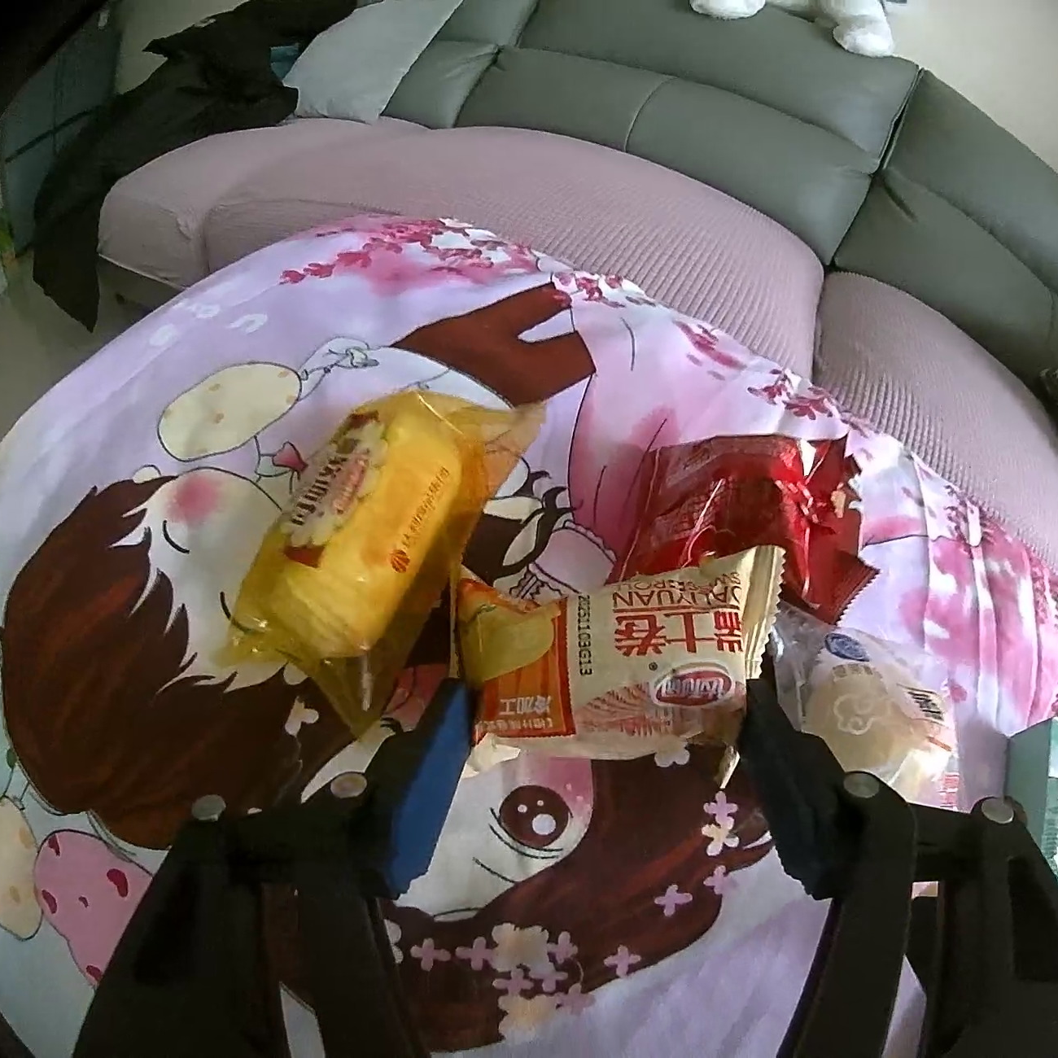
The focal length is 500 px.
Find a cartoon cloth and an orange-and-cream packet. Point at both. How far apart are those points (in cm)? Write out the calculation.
Cartoon cloth: at (594, 905), depth ≈ 11.9 cm
Orange-and-cream packet: at (640, 666), depth ≈ 10.9 cm
Gap in the image plane ≈ 7.6 cm
Depth gap = 11.9 - 10.9 = 1.0 cm
Distance = sqrt(gap in the image plane^2 + depth gap^2) = sqrt(7.6^2 + 1.0^2) = 7.7 cm
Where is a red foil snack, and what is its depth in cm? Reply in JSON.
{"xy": [721, 494], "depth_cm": 15.4}
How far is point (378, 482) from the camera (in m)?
0.120
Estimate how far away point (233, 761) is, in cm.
11.0
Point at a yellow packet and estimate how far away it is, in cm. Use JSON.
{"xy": [341, 589], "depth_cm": 11.3}
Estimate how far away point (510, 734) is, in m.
0.108
